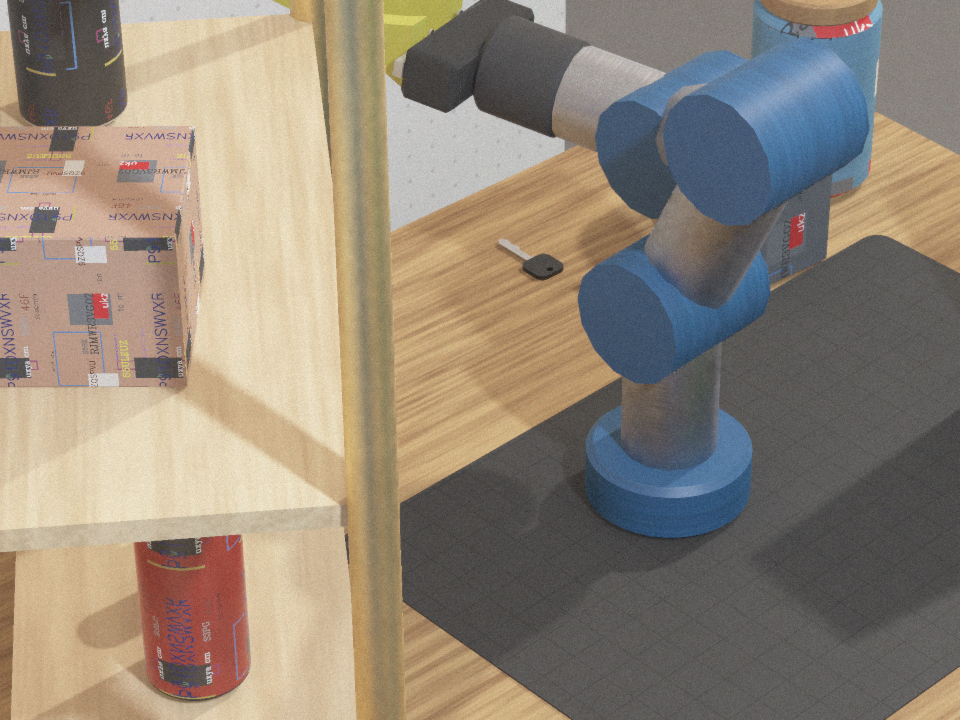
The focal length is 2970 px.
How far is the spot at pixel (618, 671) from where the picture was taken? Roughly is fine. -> 151 cm
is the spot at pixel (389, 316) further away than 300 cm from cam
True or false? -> false
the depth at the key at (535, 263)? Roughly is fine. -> 182 cm
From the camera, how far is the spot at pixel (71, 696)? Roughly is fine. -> 149 cm
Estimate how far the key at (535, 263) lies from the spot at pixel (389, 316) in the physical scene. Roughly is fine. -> 67 cm
